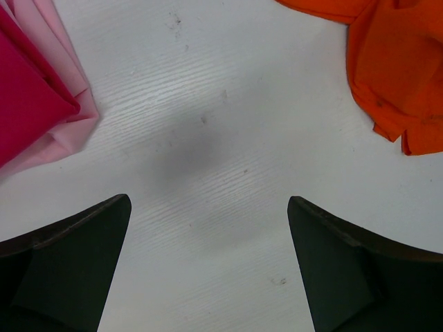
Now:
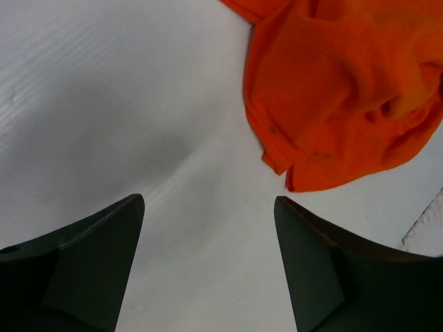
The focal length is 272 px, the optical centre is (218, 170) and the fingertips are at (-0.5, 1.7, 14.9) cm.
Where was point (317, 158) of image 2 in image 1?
[433, 120]
